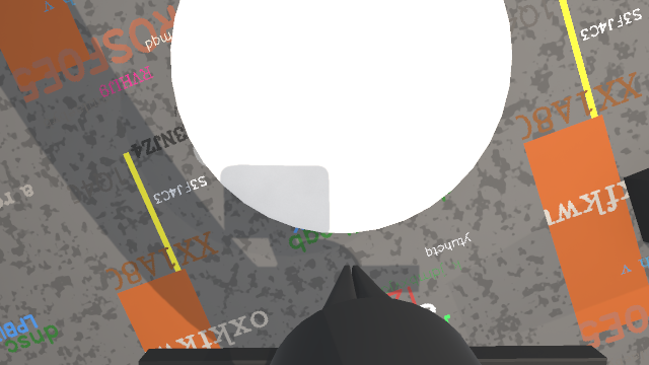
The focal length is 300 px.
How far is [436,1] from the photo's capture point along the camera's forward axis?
204 mm

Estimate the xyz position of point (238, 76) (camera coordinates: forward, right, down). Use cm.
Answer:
(21.4, -6.2, -7.6)

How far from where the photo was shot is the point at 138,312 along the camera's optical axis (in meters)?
0.242

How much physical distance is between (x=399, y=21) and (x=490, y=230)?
0.559ft

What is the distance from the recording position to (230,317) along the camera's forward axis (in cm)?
24.1

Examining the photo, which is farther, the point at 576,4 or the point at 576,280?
the point at 576,280

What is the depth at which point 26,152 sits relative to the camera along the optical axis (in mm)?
228

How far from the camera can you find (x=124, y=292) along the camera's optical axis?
240 mm

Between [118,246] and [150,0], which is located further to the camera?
[118,246]

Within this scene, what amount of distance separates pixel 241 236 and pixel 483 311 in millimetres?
202

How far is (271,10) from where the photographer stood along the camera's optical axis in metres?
0.211

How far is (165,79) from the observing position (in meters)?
0.221

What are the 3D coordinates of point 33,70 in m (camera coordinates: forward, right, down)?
(0.221, -0.216, -0.083)

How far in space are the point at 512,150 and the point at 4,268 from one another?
1.343 ft

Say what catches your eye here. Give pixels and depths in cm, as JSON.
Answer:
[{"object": "plate", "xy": [341, 101], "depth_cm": 21.7}]

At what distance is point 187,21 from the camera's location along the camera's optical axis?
0.200 meters

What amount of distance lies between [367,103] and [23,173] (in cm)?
26.9
